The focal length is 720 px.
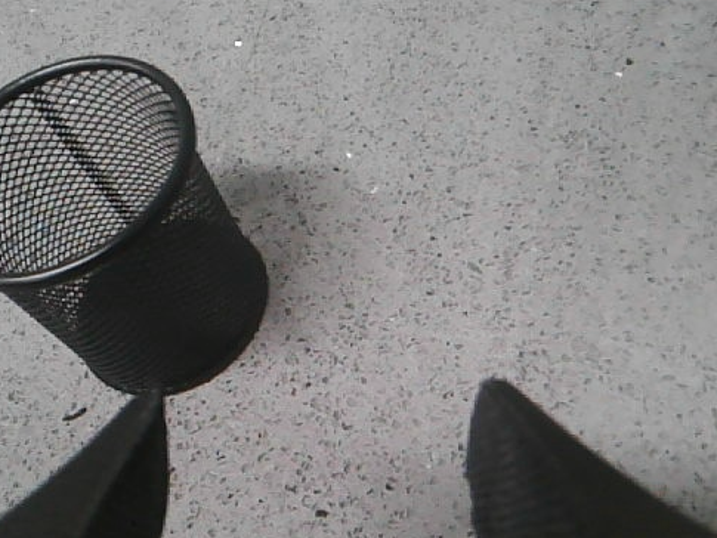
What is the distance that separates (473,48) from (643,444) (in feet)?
0.639

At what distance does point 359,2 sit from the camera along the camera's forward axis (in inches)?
14.84

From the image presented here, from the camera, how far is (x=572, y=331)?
26.2cm

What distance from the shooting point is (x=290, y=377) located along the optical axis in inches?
10.75

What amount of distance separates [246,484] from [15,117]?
151 millimetres

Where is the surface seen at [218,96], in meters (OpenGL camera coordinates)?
(-0.071, 0.087, -0.360)

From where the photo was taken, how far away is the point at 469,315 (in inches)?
10.75

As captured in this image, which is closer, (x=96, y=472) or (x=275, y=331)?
(x=96, y=472)

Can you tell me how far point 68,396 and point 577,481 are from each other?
246mm

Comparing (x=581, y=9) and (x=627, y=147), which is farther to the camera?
(x=581, y=9)

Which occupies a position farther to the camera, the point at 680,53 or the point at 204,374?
the point at 680,53

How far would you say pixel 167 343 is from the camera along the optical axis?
0.250 metres

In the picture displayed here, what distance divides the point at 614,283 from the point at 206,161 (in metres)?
0.187

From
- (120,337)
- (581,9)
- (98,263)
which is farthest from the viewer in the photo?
(581,9)

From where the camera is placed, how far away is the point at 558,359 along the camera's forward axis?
258 mm

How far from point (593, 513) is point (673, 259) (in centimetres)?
21.4

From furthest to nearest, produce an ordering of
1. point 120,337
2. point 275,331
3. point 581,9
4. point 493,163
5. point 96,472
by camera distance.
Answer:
point 581,9 → point 493,163 → point 275,331 → point 120,337 → point 96,472

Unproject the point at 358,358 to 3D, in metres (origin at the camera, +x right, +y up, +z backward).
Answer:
(0.000, -0.033, -0.272)

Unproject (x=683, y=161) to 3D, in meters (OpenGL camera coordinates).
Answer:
(0.126, 0.042, -0.290)

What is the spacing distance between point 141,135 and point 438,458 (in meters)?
0.157

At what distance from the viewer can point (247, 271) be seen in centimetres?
27.6

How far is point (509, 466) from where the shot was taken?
3.82 inches

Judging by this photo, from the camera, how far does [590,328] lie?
0.262 metres
